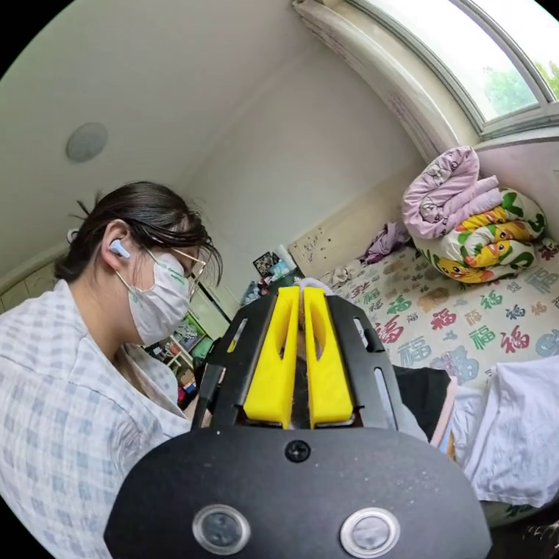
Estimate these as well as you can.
depth of the point at (178, 345): 3.17 m.
lens-to-point at (309, 186) distance: 2.73 m.
straight-line distance the point at (453, 343) to the point at (318, 124): 2.82 m.
depth at the point at (318, 124): 2.29 m.
closest between the point at (453, 343) and the point at (274, 226): The point at (453, 343).
